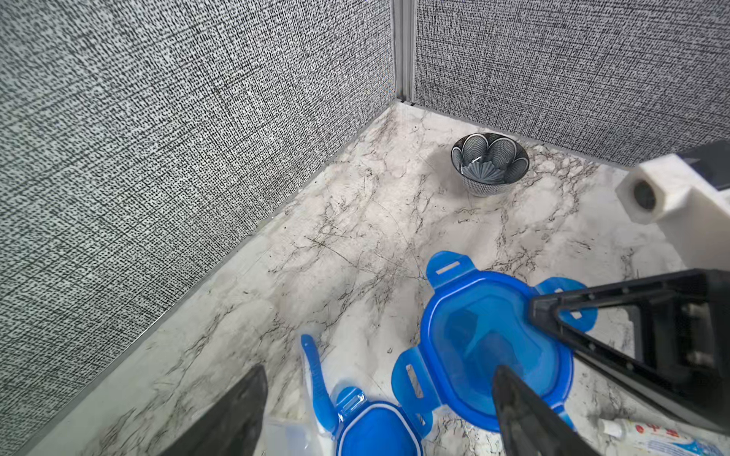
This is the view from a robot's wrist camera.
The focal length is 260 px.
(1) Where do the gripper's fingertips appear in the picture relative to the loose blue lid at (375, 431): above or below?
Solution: The gripper's fingertips appear above the loose blue lid at (375, 431) in the picture.
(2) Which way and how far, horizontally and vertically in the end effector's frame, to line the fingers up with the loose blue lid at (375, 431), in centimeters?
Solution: Shift 0.3 centimeters to the right and 20.0 centimeters down.
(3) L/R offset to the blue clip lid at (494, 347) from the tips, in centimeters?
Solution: Probably 7.2 centimeters to the right.
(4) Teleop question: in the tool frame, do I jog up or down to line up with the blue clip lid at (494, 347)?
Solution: For pointing at the blue clip lid at (494, 347), the required vertical shift in the tool frame is down.
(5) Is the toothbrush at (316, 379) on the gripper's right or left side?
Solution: Left, I think.
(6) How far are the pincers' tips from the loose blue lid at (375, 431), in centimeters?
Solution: I estimate 21.7 centimeters.
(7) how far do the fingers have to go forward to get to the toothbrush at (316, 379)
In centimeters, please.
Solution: Roughly 12.1 centimeters ahead of the tips.
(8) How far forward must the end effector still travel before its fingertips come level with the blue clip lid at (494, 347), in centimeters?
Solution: The blue clip lid at (494, 347): 4.4 centimeters.
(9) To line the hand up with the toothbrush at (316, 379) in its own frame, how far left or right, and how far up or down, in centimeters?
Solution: Aligning the claw with the toothbrush at (316, 379) in the tool frame takes 6.3 centimeters to the left and 17.7 centimeters down.
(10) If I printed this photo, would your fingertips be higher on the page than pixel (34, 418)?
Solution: Yes.
